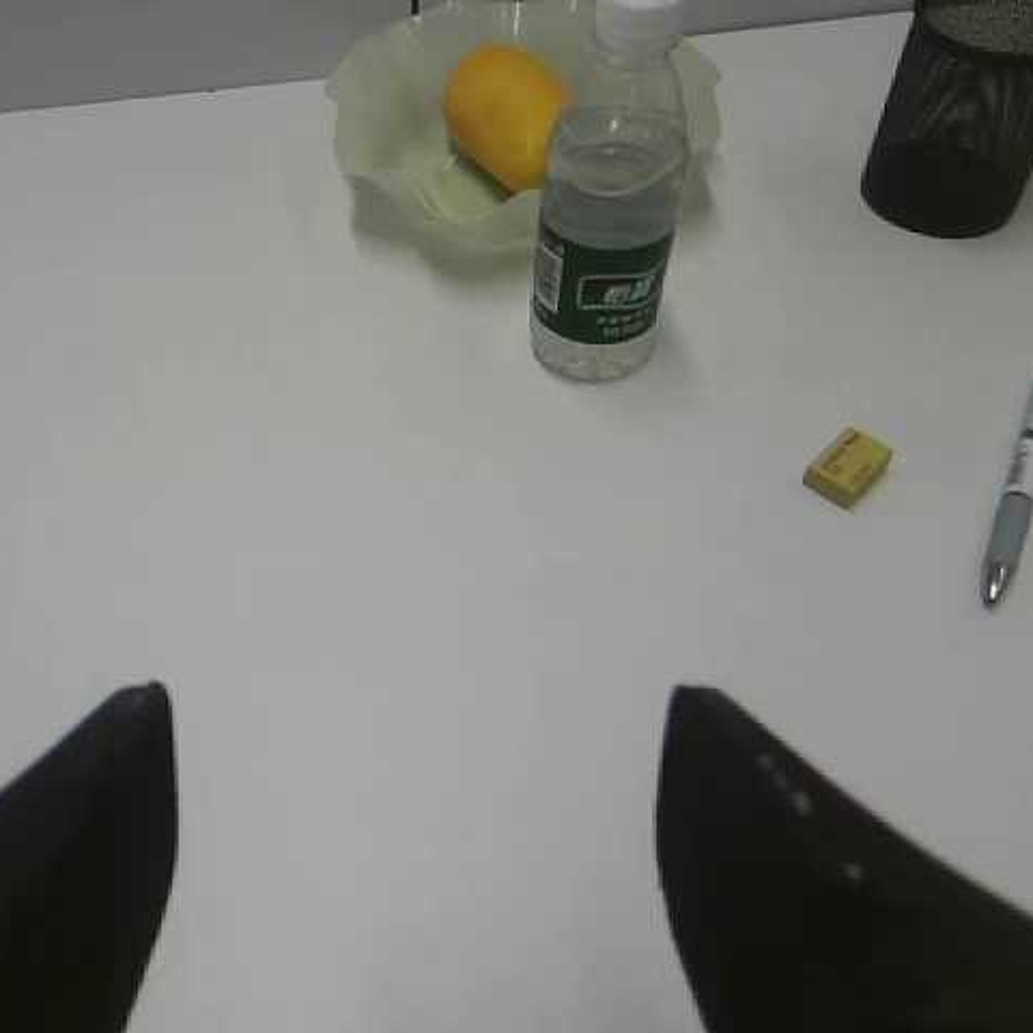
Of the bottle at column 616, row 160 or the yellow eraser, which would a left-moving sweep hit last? The bottle.
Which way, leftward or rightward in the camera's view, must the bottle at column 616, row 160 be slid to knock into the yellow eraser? Rightward.
